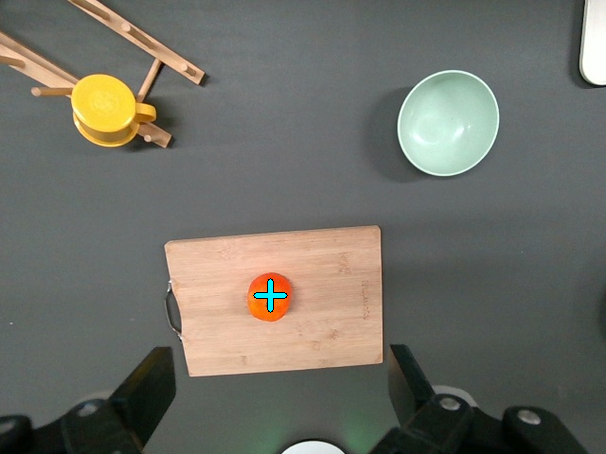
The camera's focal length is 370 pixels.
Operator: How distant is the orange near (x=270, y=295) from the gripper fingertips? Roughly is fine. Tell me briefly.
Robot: Distance from the fingertips to the orange near (x=270, y=295): 36 cm.
